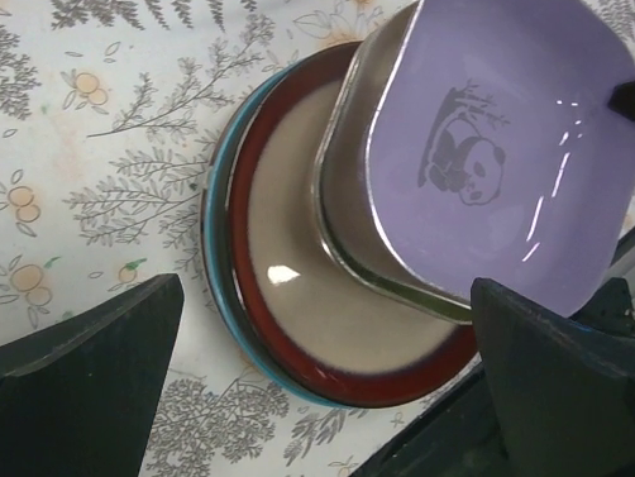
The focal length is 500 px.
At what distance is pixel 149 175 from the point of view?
25.2 centimetres

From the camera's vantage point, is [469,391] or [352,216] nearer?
[352,216]

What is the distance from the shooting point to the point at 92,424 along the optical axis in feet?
0.314

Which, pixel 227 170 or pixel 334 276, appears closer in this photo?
pixel 227 170

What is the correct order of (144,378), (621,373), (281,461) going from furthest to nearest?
(281,461), (144,378), (621,373)

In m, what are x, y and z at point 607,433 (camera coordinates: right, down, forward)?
(0.045, 0.030, 0.076)

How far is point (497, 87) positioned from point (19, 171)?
22.7 cm

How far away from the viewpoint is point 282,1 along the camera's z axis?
0.287m

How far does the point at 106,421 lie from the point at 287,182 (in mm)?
167

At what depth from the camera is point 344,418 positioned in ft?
1.032

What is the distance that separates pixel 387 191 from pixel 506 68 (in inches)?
3.56

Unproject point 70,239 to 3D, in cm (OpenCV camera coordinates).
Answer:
(-11.6, 0.1, 23.4)

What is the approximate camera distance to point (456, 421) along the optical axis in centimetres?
36.5

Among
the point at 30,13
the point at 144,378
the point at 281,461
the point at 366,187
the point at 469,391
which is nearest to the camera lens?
the point at 144,378

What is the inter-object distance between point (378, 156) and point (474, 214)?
2.42 inches

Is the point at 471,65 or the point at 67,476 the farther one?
the point at 471,65

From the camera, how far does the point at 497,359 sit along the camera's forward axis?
0.126 meters

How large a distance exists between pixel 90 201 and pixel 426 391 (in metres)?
0.209

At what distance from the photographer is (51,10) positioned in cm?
22.8

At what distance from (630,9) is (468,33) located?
1.245ft

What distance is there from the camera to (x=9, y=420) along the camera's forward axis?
0.233 feet

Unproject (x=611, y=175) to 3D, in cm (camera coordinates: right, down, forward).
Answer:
(14.8, -3.2, 24.3)

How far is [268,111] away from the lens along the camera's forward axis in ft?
0.781
